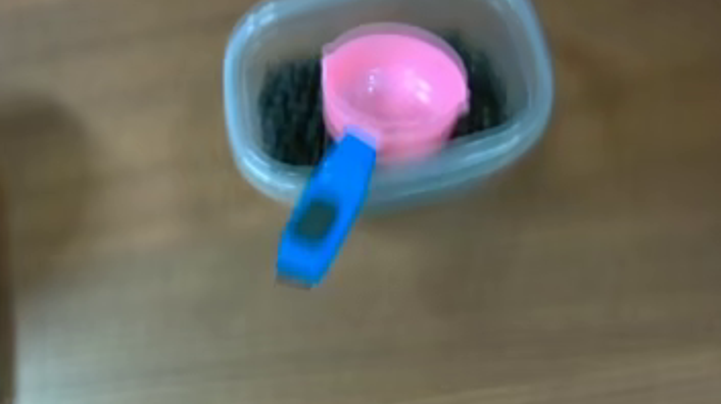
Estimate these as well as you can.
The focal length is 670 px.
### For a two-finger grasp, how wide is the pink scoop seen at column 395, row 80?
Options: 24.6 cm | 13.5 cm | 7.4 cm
7.4 cm

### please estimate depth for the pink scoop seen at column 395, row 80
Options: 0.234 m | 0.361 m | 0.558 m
0.361 m

